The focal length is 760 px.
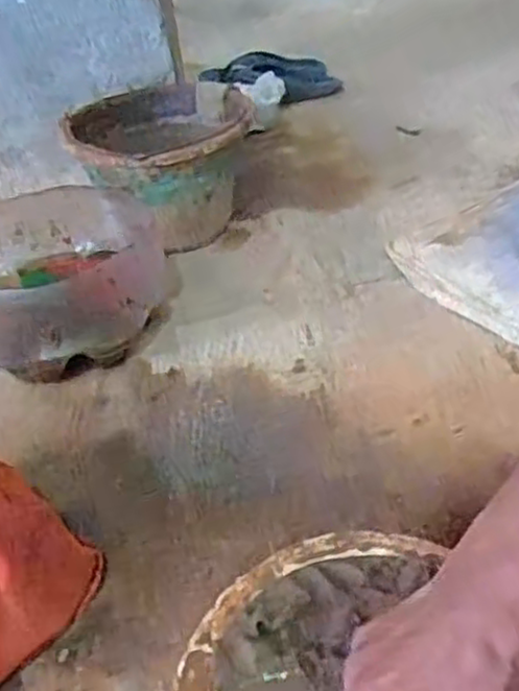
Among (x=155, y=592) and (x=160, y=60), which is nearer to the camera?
(x=155, y=592)

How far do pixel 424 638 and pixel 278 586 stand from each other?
0.548ft

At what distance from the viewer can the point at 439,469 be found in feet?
2.179

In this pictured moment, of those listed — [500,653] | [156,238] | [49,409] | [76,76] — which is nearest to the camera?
[500,653]

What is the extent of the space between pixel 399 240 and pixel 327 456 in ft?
1.239

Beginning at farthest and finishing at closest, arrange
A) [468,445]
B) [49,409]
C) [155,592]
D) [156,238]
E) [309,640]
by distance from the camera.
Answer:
[156,238], [49,409], [468,445], [155,592], [309,640]

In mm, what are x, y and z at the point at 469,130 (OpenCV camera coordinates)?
(345, -354, 1240)

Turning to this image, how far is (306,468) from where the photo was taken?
0.683 metres

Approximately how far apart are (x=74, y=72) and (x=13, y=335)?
51.7 centimetres

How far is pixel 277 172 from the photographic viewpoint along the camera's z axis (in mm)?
1160

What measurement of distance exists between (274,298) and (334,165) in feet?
1.229

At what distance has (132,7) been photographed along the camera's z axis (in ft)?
3.285

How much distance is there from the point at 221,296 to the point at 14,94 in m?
0.476

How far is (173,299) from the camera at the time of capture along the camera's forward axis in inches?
34.90

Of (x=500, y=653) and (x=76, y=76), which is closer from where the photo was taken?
(x=500, y=653)

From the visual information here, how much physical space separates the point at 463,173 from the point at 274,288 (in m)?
0.373

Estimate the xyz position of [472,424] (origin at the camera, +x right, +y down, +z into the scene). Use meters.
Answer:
(0.191, 0.069, 0.699)

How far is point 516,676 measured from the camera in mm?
364

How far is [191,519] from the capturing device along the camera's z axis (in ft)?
2.121

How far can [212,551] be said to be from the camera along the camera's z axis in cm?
62.0

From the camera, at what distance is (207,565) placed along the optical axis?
60.9 centimetres

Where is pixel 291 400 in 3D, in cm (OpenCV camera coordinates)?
(3.1, 5.3, 75.6)

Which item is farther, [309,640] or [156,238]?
[156,238]
